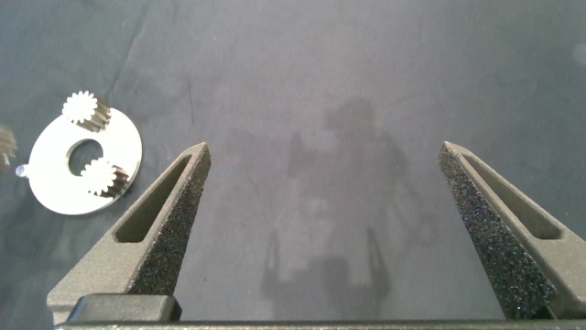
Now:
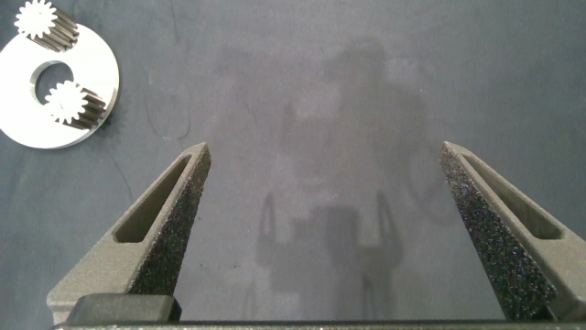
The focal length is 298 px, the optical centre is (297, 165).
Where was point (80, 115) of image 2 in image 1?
[109, 187]
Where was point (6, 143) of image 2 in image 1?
[37, 209]
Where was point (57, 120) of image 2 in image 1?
[88, 191]
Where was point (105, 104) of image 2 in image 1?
[129, 176]
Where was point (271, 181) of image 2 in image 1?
[270, 245]
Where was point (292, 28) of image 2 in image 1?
[289, 115]
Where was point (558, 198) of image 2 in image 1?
hidden
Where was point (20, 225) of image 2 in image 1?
[41, 284]
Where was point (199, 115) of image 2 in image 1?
[209, 187]
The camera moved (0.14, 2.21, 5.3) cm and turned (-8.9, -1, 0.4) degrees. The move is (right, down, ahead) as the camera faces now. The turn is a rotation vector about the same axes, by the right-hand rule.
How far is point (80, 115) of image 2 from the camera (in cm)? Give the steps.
Match in image 1: (109, 187)
Lens distortion: small
Without the rotation = (109, 187) rotated by (8.9, 1, -0.4) degrees = (116, 142)
Shift in x = 116 - 80 = 36 px
Pixels from centre = 116 - 297 = -181 px
Depth = (focal length * move right - pixels from centre * move ahead) / shift = (298 * 0.14 - (-181) * 5.3) / 36 = (41.72 - (-959.3)) / 36 = 1001.02 / 36 = 27.8 cm
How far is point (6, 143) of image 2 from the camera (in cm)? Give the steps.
Match in image 1: (37, 209)
Lens distortion: small
Without the rotation = (37, 209) rotated by (8.9, 1, -0.4) degrees = (49, 164)
Shift in x = 49 - 6 = 43 px
Pixels from centre = 49 - 297 = -248 px
Depth = (focal length * move right - pixels from centre * move ahead) / shift = (298 * 0.14 - (-248) * 5.3) / 43 = (41.72 - (-1314.4)) / 43 = 1356.12 / 43 = 31.5 cm
